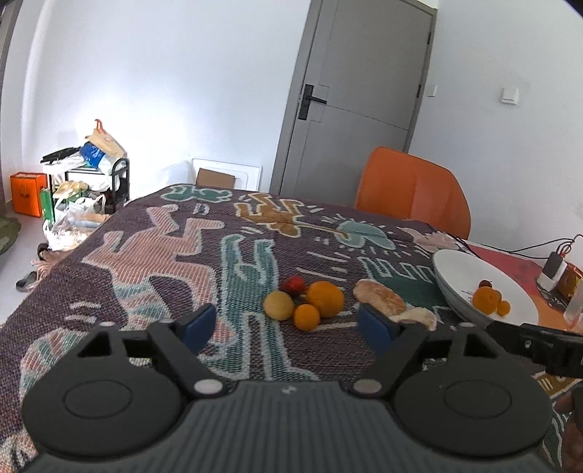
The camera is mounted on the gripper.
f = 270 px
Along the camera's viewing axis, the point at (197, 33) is 1.23 metres out.
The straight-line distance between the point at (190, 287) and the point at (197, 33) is 1.73 metres.
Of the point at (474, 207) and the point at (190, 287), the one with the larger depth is the point at (474, 207).
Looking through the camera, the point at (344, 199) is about 1.82 metres away.
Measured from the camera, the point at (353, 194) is 1.81 metres away.
